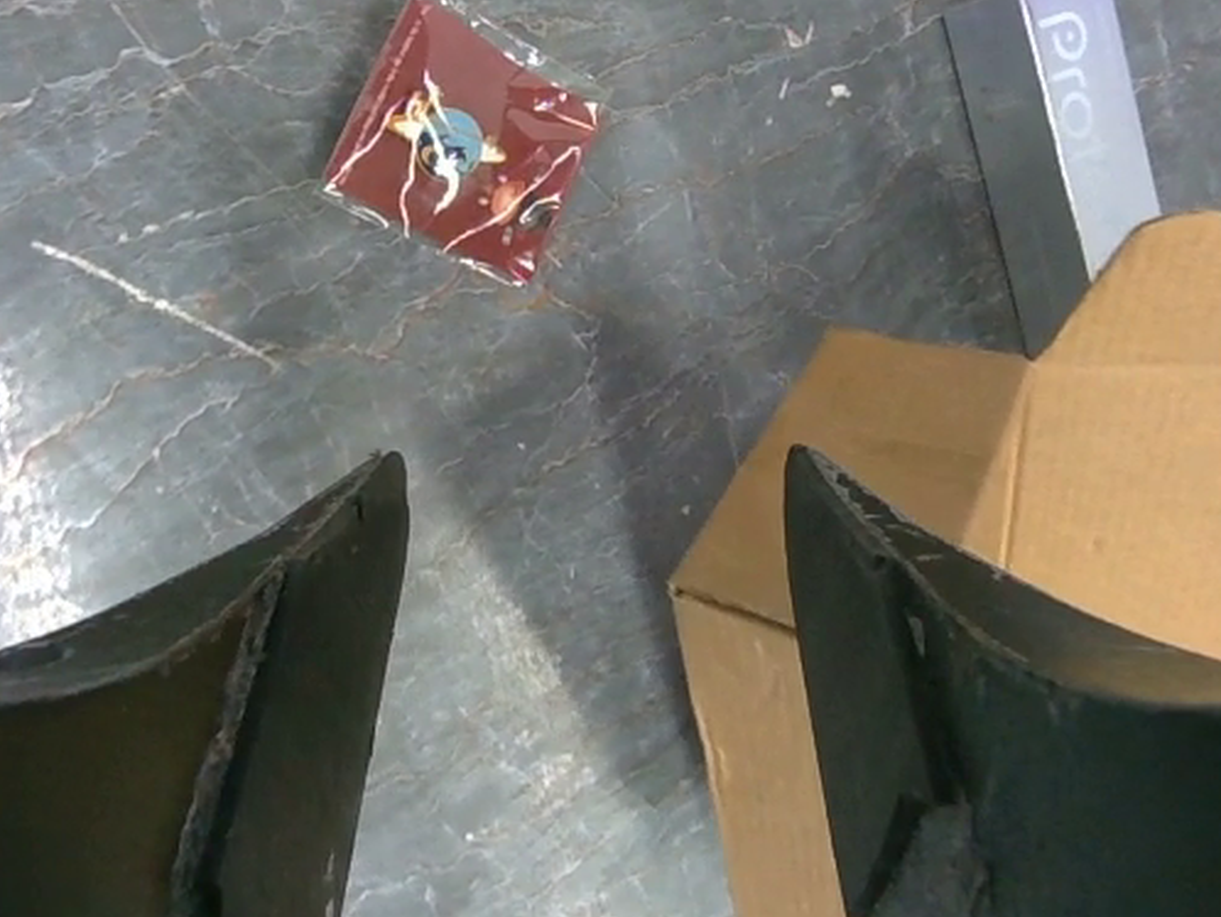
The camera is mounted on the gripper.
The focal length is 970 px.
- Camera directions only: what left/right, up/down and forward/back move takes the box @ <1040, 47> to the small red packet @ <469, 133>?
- Left: 18.8 centimetres / down: 4.0 centimetres / back: 4.6 centimetres
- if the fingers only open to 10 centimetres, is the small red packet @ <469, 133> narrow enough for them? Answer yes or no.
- Yes
